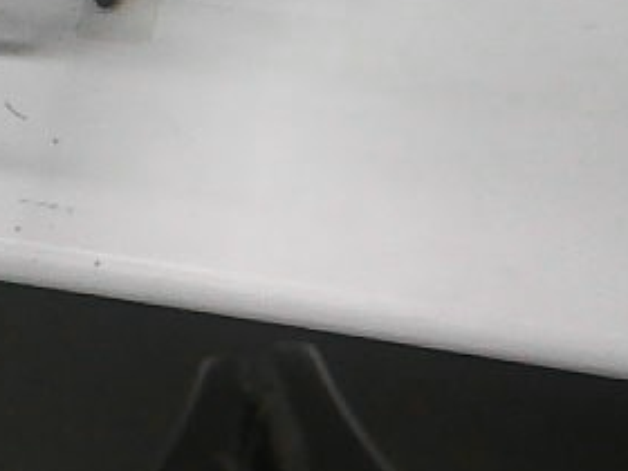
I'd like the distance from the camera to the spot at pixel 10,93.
Maybe 415 mm.

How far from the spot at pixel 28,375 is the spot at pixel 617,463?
roughly 587 mm

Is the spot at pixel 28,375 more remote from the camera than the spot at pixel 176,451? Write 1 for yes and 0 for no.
1

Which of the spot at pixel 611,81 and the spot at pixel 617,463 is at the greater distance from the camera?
It's the spot at pixel 617,463.

